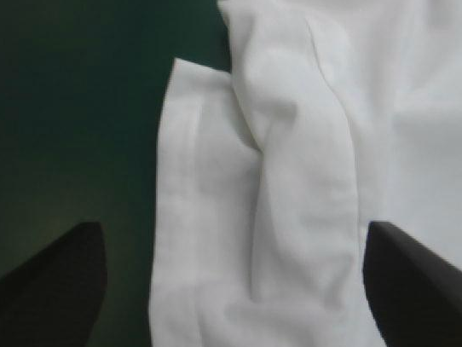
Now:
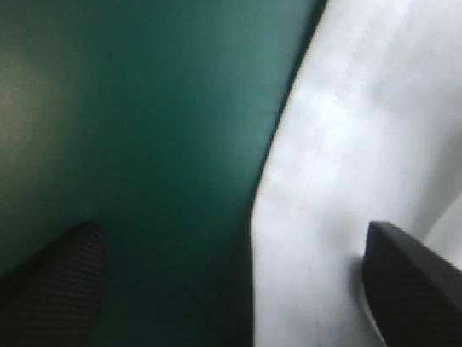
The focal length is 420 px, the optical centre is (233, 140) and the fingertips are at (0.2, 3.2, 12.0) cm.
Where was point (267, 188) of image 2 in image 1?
[156, 258]
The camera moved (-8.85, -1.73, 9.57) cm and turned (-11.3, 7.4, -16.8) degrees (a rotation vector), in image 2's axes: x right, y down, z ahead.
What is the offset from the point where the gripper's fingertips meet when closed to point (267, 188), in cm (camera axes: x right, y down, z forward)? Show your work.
Match in image 1: (156, 258)
Lens distortion: small
Without the rotation = (156, 258) rotated by (11.3, -7.4, 16.8) degrees = (83, 141)
Parallax in x = 83 − 267 = -184 px
Pixels from centre = 83 − 233 = -150 px
Depth = (focal length × move right − pixels from centre × move ahead) ÷ parallax = (420 × (-8.85) − (-150) × 9.57) ÷ (-184) = (-3717 − (-1435.5)) ÷ (-184) = -2281.5 ÷ (-184) = 12.4 cm
Right of the camera = (x − centre x) × depth ÷ focal length = (267 − 233) × 12.4 ÷ 420 = 1.0 cm
Down from the camera = (y − centre y) × depth ÷ focal length = (188 − 140) × 12.4 ÷ 420 = 1.4 cm
From the fingertips = (right, down, depth) − fingertips = (1.0, 1.4, 12.4) − (0.2, 3.2, 12.0) = (0.8, -1.8, 0.4) cm
Would closing now pinch that exact spot? maybe
